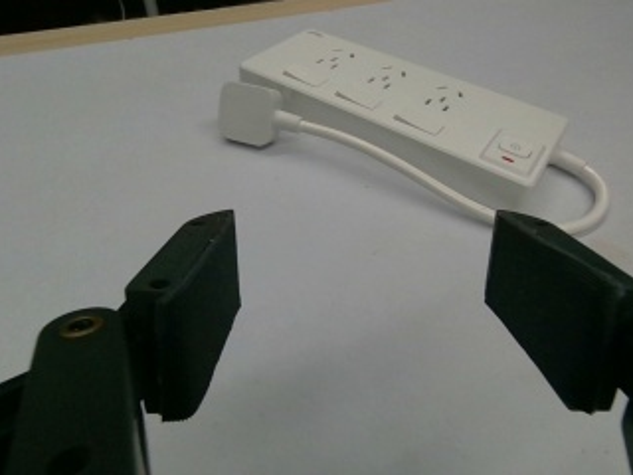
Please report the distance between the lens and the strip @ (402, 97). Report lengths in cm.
28.4 cm
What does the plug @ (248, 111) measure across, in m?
0.036 m
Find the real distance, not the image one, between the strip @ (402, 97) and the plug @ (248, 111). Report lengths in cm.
10.1 cm
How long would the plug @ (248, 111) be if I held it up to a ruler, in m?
0.051 m
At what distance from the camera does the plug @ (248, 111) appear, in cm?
26.7 cm
